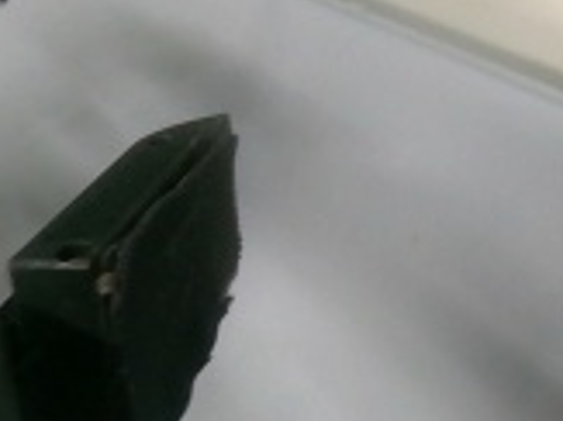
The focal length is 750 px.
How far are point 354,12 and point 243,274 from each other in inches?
4.36

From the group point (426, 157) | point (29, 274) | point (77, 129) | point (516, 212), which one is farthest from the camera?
point (77, 129)

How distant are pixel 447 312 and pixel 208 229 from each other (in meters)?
0.117

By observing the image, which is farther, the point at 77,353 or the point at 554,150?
the point at 554,150

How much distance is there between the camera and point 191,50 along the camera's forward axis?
0.312 m

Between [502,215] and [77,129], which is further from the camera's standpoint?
[77,129]

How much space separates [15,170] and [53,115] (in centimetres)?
2.8

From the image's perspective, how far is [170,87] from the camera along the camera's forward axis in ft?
0.995

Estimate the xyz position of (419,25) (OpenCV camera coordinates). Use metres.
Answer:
(0.047, -0.063, 0.247)

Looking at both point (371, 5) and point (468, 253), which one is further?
point (371, 5)

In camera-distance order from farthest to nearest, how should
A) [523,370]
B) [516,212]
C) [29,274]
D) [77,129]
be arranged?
1. [77,129]
2. [516,212]
3. [523,370]
4. [29,274]

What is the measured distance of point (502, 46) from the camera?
0.216 m

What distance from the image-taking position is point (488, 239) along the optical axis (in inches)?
7.73

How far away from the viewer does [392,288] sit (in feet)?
0.664

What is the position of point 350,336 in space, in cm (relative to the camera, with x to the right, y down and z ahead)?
(1.9, 3.3, 20.1)

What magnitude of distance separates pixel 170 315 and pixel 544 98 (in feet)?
0.545

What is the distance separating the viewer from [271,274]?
22.6 cm

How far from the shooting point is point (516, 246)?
191mm

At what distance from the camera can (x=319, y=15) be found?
0.287 meters

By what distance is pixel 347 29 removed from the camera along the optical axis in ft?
0.899

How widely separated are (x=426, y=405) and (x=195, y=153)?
11.5 centimetres

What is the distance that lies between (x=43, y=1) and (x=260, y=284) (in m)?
0.240

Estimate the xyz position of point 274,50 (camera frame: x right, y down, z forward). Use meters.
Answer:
(-0.002, -0.061, 0.287)
